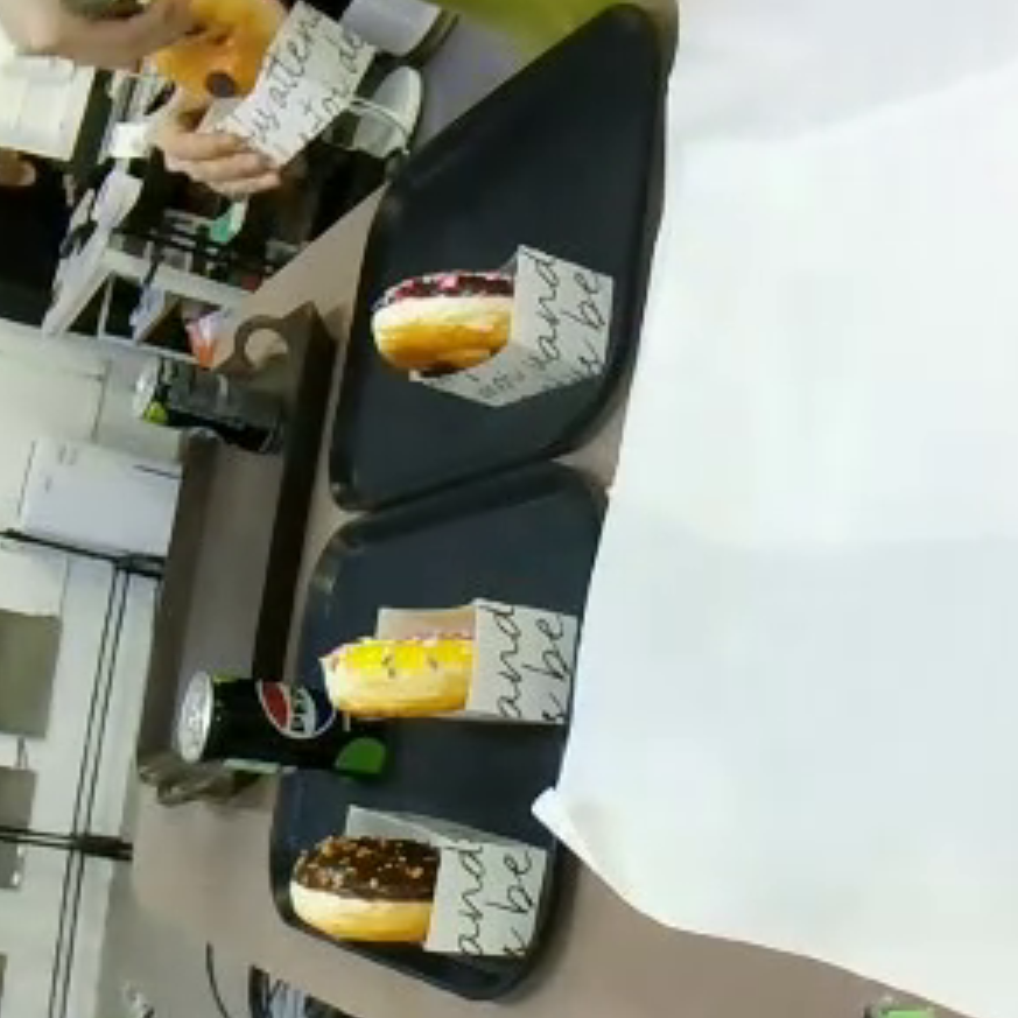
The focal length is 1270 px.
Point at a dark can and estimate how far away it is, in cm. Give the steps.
Position in the image: (236, 722)
Edge pixels: (179, 715), (383, 744)
Apparent span = sqrt((383 - 179)^2 + (744 - 715)^2) = 206 px
Real span: about 11.9 cm
Depth = focal length * real span / apparent span = 1270 * 11.9 / 206 = 73.4 cm
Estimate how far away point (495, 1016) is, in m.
0.595
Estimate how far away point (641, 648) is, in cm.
47.6
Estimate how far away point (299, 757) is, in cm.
70.2
